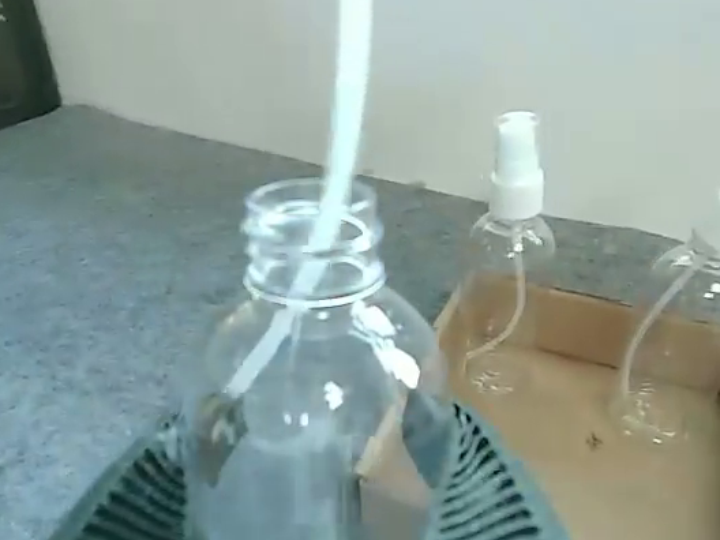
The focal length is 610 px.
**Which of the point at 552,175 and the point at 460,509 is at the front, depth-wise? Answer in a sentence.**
I'd say the point at 460,509.

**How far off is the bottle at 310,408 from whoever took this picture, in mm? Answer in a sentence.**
It's about 91 mm away.

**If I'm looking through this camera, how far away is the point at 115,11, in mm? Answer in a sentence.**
The point at 115,11 sits about 619 mm away.

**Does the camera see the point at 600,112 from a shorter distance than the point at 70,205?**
yes

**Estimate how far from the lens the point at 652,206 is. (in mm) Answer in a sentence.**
The camera is 435 mm from the point at 652,206.

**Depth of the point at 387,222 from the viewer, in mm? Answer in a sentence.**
Its depth is about 475 mm.

